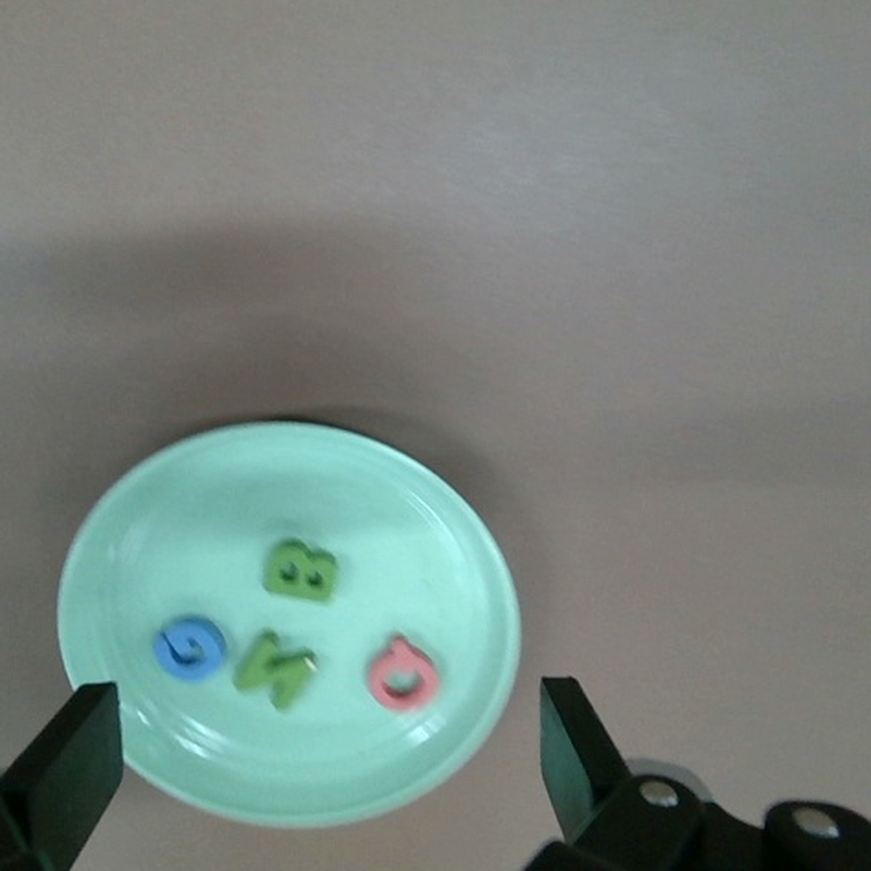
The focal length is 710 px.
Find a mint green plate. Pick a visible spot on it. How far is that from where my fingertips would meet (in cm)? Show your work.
Where the fingertips would meet: at (330, 691), depth ≈ 16.4 cm
Mint green plate: at (175, 544), depth ≈ 31.7 cm
Ahead = object depth − fingertip depth = 31.7 − 16.4 = 15.3 cm
Right of the fingertips ≈ -7.9 cm
Down from the fingertips ≈ -1.0 cm
Total distance = √(ahead² + right² + down²) = √(15.3² + (-7.9)² + (-1.0)²) = 17.2 cm
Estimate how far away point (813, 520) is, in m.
0.32
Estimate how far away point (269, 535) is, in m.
0.32
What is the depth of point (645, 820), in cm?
9.8
